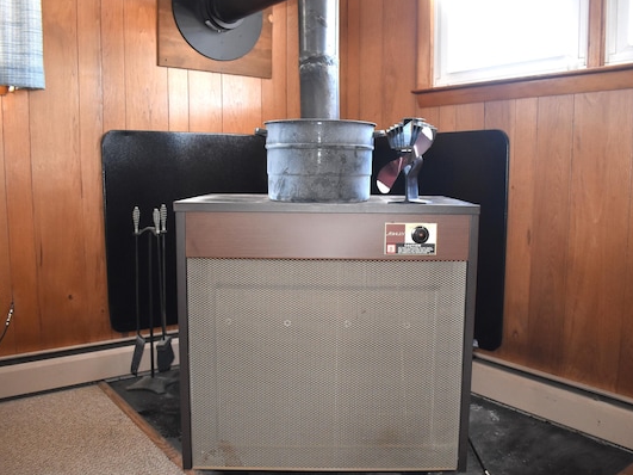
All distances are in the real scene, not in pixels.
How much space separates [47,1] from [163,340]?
52.5 inches

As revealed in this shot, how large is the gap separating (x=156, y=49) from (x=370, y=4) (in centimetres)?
96

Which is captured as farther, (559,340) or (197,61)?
(197,61)

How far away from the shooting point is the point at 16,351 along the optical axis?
2344 mm

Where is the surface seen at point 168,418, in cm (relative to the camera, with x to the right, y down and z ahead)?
(-51, 62, 212)

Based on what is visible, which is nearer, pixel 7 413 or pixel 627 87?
pixel 627 87

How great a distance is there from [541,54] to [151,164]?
1.54 meters

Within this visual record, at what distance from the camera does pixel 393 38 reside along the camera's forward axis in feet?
8.68

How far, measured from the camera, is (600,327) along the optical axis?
6.48 feet

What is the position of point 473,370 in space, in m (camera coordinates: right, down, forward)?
(0.61, 0.51, 2.34)

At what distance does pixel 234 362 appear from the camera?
1614 millimetres

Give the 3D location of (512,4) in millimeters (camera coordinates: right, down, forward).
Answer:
(703, -837, 2188)

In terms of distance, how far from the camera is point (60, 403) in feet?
7.42

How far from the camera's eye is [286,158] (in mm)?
1625

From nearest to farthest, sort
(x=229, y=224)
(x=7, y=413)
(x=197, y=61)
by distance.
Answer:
(x=229, y=224) → (x=7, y=413) → (x=197, y=61)

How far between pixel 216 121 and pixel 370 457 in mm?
1620

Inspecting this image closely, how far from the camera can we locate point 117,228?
8.12 ft

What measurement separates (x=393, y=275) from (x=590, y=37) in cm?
106

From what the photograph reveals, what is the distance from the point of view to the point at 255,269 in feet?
5.18

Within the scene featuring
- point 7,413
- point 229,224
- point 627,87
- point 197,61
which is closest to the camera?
point 229,224

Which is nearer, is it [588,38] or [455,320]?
[455,320]

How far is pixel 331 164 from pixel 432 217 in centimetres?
29

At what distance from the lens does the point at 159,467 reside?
5.89 ft
